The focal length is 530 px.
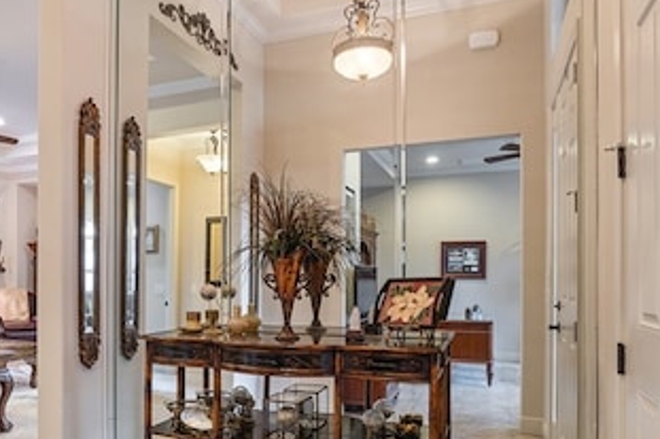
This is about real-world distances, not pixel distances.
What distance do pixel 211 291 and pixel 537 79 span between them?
6.69 ft

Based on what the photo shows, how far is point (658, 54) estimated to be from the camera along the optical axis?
5.23ft

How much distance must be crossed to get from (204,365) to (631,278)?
5.56 ft

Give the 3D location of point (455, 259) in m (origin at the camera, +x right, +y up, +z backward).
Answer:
(0.59, -0.22, -2.69)

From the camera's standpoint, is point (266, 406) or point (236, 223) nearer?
point (266, 406)

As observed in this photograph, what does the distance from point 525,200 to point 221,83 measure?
1.88 meters

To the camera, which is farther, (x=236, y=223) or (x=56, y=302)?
(x=236, y=223)

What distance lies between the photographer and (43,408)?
264cm

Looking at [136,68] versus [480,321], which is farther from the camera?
[136,68]

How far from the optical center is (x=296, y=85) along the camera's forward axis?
10.6 ft

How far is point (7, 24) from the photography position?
4704mm

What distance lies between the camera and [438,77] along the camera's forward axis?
116 inches

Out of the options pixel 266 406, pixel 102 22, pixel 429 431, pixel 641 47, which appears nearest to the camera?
pixel 641 47

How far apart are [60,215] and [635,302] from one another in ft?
8.62

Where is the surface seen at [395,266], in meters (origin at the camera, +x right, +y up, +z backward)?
(0.31, -0.25, -2.69)

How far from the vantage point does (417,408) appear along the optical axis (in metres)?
2.37

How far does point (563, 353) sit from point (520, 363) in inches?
7.7

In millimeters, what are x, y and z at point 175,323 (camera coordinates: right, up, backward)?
(-1008, -676, -3227)

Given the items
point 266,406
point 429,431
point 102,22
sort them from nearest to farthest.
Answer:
point 429,431 → point 266,406 → point 102,22

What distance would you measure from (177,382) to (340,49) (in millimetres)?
2060

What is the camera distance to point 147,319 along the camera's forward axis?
317 centimetres

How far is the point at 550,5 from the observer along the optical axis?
3087 mm

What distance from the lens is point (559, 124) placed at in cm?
284
